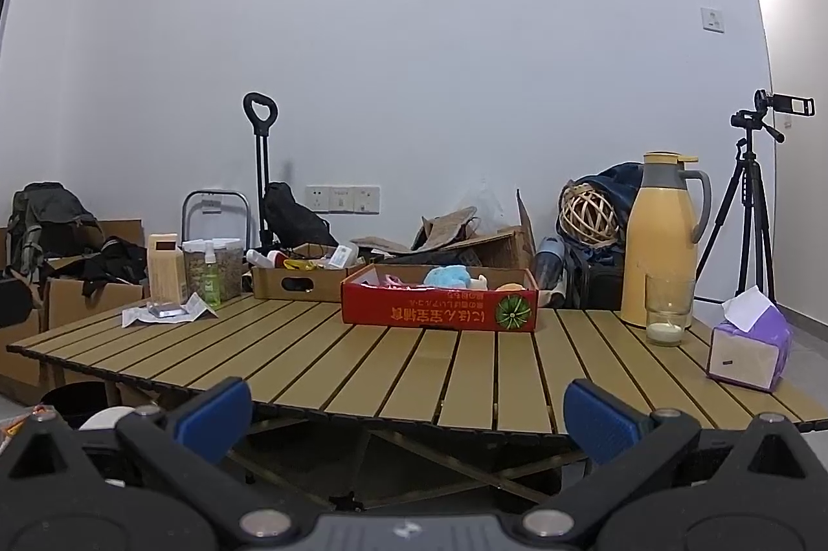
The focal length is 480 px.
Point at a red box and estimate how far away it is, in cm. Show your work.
Position in the image: (366, 305)
Edge pixels: (341, 294), (537, 301)
Size in pixels = sqrt((537 - 341)^2 + (301 - 294)^2) = 196 px
Physical size ≈ 32.7 cm
Distance = focal length * physical size / size in pixels = 480 * 32.7 / 196 = 80.1 cm
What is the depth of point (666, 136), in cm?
137.8
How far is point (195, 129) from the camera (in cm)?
163.3
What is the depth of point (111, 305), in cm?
106.8
